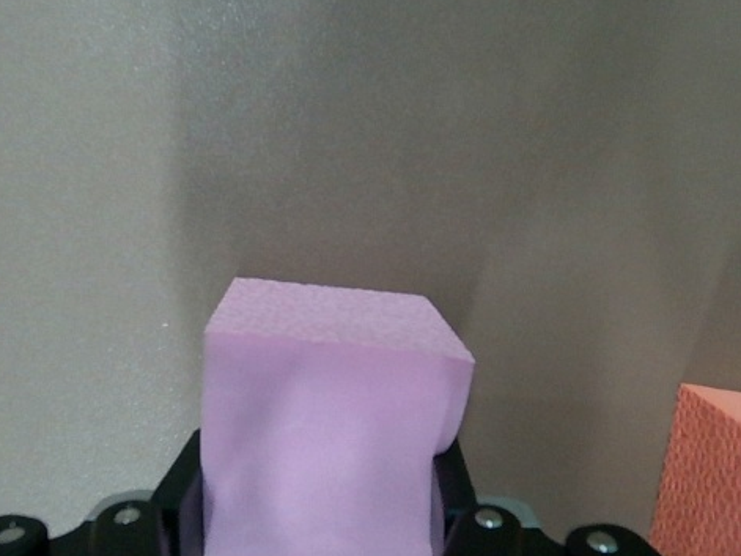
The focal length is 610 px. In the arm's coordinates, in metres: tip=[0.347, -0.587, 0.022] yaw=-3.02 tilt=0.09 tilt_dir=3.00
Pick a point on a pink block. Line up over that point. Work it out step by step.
Pink block: pixel (328, 419)
Where the gripper would land: (323, 481)
Gap right in the picture ≈ 0.002 m
Gap up in the picture ≈ 0.029 m
Picture right, in the arm's axes = (cos(yaw), sin(yaw)) = (cos(-3.02), sin(-3.02)) = (-0.993, -0.121)
Picture up, in the arm's axes = (-sin(yaw), cos(yaw)) = (0.121, -0.993)
Move = gap right × picture right + gap up × picture up = 0.002 × (-0.993, -0.121) + 0.029 × (0.121, -0.993) = (0.002, -0.029) m
Goal = tip + move = (0.347, -0.587) + (0.002, -0.029) = (0.349, -0.616) m
Length of the move = √(0.002² + (-0.029)²) = 0.029 m
Already lined up (within 0.02 m)? 0.029 ≥ 0.02, so no
